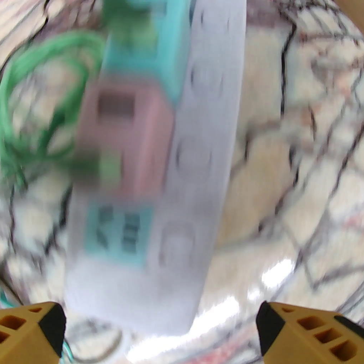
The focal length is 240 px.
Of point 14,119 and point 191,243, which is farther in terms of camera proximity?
point 14,119

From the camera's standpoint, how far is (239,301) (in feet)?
0.468

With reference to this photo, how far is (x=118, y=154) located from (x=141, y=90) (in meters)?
0.021

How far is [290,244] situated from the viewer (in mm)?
142

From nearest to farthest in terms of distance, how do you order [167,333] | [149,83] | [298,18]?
[149,83] < [167,333] < [298,18]

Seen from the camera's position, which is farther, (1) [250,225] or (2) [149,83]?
(1) [250,225]

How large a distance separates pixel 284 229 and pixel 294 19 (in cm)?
16.5

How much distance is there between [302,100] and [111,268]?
0.158 metres

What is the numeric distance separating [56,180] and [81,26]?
12.5 cm

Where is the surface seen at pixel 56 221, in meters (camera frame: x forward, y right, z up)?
(0.147, -0.086, -0.028)

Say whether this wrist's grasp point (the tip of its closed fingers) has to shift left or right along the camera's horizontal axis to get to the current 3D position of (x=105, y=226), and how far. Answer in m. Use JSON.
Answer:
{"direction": "left", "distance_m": 0.033}

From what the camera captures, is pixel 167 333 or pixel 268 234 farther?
pixel 268 234

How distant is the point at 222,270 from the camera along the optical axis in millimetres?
143

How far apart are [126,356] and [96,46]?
238 millimetres

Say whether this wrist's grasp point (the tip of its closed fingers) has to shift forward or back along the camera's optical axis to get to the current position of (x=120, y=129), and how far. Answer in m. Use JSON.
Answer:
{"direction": "back", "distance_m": 0.019}

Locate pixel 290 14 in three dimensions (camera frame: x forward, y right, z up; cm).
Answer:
(14.1, 9.3, 13.8)

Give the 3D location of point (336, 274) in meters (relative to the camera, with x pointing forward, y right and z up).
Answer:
(0.140, 0.119, -0.069)

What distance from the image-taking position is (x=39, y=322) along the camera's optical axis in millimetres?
62

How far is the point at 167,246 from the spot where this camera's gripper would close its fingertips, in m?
0.031

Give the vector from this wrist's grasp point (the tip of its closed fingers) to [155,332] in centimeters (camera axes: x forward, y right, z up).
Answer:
(2.4, -0.9, -3.5)

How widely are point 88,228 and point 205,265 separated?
0.204 ft

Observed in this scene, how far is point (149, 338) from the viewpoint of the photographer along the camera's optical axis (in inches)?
5.70

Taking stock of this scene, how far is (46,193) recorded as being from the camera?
0.147 m

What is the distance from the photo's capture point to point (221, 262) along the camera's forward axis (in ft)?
0.470

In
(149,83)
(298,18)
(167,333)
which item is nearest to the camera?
(149,83)

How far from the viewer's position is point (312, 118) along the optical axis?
141mm

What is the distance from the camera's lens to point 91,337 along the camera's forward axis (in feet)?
0.480
